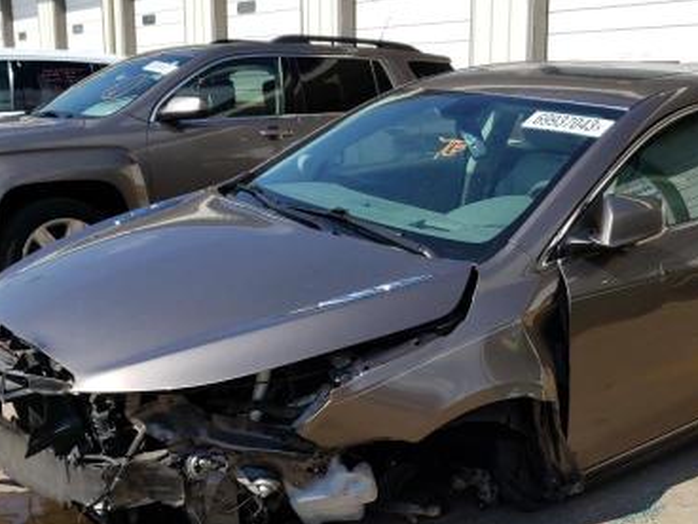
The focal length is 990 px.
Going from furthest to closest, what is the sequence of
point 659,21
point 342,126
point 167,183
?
point 659,21
point 167,183
point 342,126

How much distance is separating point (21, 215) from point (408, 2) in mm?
7827

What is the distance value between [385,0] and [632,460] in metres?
10.8

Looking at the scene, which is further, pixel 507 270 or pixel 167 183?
pixel 167 183

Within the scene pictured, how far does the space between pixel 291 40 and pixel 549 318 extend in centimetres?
483

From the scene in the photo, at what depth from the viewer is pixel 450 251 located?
3.27 metres

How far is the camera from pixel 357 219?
143 inches

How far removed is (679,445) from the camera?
12.2ft

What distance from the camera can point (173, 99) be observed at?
6.74 m

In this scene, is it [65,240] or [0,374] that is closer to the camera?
[0,374]

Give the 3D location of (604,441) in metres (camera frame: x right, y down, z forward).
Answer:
(0.90, 0.63, 3.39)

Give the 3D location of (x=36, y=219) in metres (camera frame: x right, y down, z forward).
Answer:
(-1.95, -0.26, 6.48)

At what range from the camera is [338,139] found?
4498mm

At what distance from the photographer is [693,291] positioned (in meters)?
3.53

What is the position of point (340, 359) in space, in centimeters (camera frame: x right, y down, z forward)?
(-2, 29, 295)

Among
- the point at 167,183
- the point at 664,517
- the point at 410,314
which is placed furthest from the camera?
the point at 167,183

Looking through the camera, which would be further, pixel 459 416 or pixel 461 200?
pixel 461 200

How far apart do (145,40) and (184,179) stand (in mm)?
13185

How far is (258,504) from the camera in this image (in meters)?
3.08

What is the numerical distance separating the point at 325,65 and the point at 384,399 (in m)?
4.97

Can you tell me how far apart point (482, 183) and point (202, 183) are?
3.62m

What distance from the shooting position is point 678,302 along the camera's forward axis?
348 cm

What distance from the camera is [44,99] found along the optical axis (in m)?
10.1
